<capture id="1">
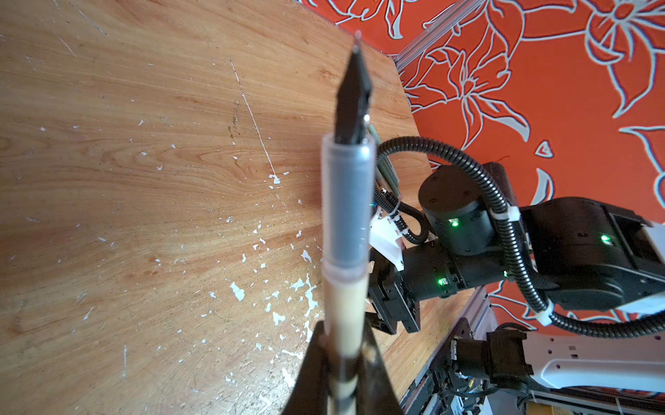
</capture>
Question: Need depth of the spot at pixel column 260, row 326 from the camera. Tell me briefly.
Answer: About 10.1 inches from the camera.

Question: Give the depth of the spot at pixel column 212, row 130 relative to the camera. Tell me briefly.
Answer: 11.2 inches, roughly.

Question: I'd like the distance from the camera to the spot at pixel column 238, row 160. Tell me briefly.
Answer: Maybe 11.6 inches.

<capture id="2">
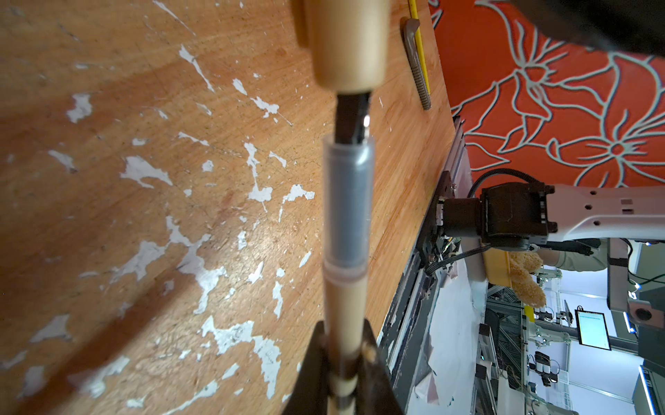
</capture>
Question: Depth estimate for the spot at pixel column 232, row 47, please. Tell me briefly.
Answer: Estimated at 5.6 inches.

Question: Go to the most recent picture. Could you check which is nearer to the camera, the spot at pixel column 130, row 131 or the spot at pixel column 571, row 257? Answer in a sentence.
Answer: The spot at pixel column 130, row 131 is in front.

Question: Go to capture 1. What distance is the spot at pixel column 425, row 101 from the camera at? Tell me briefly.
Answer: Estimated at 31.1 inches.

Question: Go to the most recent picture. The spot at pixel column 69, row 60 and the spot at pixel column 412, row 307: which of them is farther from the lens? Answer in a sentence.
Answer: I'd go with the spot at pixel column 412, row 307.

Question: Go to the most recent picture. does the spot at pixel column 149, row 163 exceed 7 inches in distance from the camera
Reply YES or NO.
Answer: NO

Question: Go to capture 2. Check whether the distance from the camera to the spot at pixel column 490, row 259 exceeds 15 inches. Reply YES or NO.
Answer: YES

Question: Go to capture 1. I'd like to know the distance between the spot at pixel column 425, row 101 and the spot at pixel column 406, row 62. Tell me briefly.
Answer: Looks like 5.9 inches.

